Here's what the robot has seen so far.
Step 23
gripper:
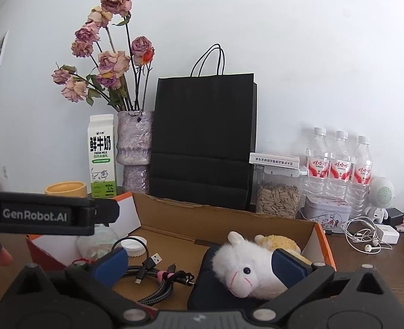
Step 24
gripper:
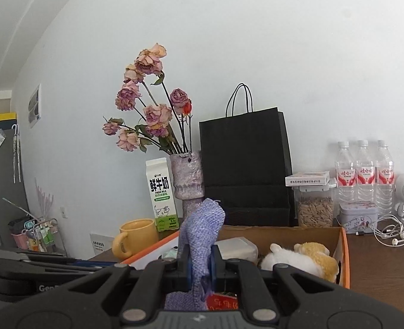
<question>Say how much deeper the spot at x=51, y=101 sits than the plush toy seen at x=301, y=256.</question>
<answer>117.9 cm.</answer>
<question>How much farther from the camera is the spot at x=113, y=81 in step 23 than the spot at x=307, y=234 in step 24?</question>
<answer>12.5 cm.</answer>
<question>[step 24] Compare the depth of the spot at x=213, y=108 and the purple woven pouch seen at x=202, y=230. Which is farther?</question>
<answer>The spot at x=213, y=108.</answer>
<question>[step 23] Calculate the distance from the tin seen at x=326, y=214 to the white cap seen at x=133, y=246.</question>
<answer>38.9 cm.</answer>
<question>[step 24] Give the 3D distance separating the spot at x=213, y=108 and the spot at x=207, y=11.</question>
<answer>41.7 cm.</answer>
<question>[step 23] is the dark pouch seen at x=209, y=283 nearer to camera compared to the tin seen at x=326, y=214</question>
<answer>Yes.</answer>
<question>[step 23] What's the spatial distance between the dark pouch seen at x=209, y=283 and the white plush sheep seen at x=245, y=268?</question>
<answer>5.5 cm.</answer>
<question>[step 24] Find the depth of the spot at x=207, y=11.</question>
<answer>72.7 cm.</answer>
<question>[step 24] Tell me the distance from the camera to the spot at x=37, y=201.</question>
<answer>183.1 cm.</answer>
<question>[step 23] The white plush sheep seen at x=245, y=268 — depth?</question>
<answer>18.0 cm.</answer>
